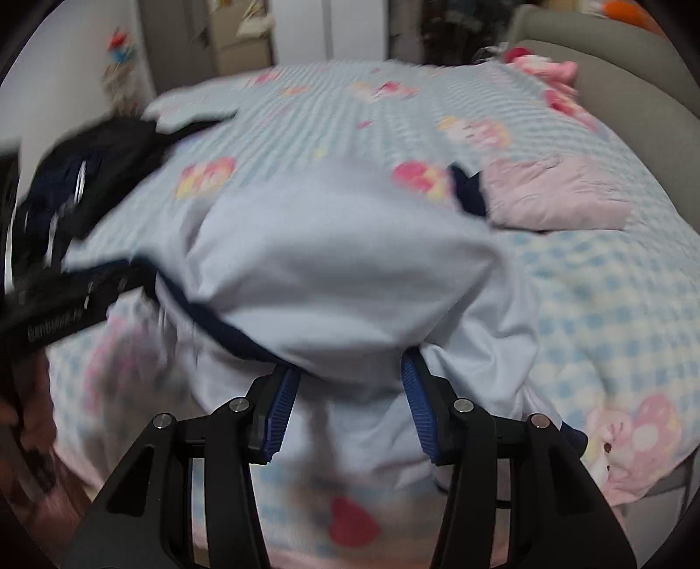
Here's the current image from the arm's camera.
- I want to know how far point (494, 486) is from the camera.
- 0.042 m.
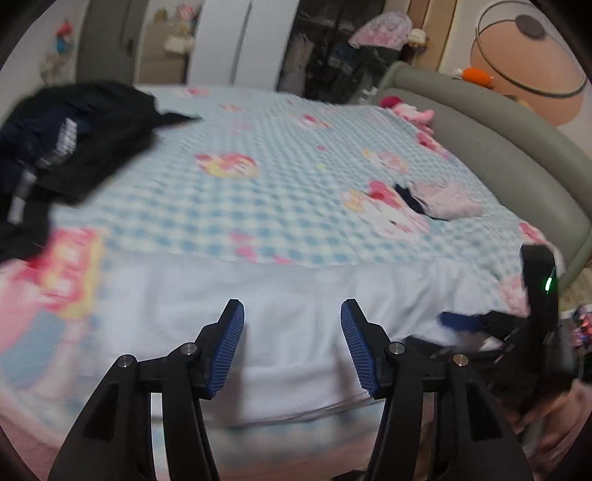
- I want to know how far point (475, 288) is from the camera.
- 0.223 m.
